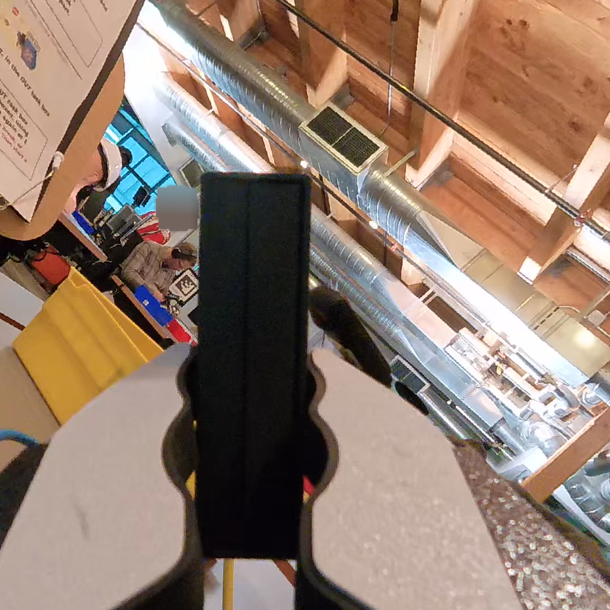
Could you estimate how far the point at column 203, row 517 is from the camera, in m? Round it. The point at column 203, row 517 sits about 0.11 meters away.
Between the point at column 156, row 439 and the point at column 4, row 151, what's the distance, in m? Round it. My estimate is 0.45 meters.
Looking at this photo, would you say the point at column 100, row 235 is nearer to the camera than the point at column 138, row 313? no
